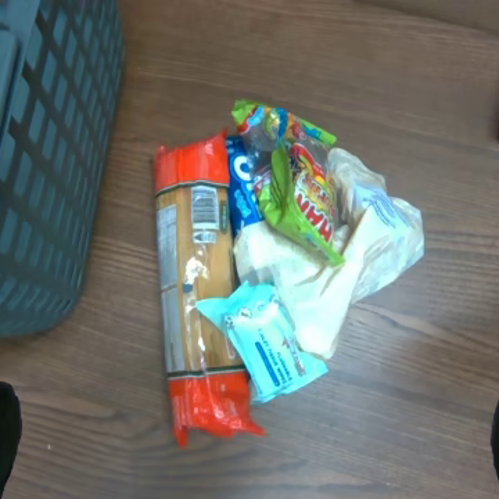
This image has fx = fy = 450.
The correct sideways move for the gripper to line up with the dark grey lattice basket located at (10, 57) is to the left.
Left/right direction to push the small blue packet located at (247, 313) to the dark grey lattice basket located at (10, 57): left.
Compared with the dark grey lattice basket located at (10, 57), the small blue packet is, in distance from the camera, farther.
The small blue packet is the target; the vertical direction the dark grey lattice basket located at (10, 57) needs to travel in the image is down.
